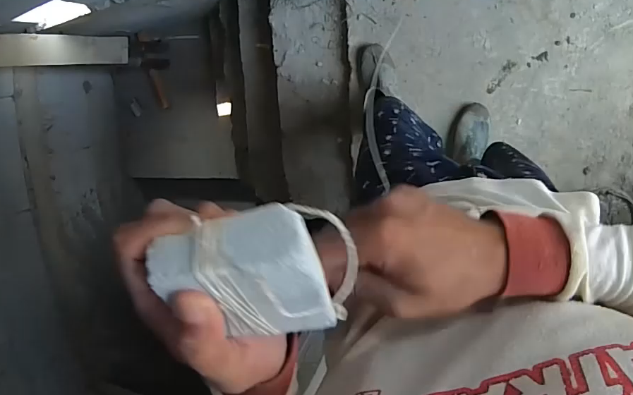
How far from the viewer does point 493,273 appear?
10.28 inches

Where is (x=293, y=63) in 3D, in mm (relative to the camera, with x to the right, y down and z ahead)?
(-84, -461, 1449)

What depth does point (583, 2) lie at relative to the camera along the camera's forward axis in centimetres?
108.4

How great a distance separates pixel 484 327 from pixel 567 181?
122.1cm

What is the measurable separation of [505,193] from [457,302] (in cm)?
25.1

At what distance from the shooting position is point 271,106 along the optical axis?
156.5 cm

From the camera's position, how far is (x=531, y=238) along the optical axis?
26.6 centimetres

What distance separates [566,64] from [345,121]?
2.498ft

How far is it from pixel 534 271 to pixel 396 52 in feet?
3.85

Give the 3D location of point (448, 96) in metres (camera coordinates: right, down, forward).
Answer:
(0.419, -0.318, 1.313)

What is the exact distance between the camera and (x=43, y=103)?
2126 mm

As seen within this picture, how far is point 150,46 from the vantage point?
2.36m

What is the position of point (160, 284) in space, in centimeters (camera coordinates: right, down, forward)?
(-6.9, 4.0, 18.1)

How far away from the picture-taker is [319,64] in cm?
141.6

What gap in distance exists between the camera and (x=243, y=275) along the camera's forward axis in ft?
0.58

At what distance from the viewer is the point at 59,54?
1748 millimetres
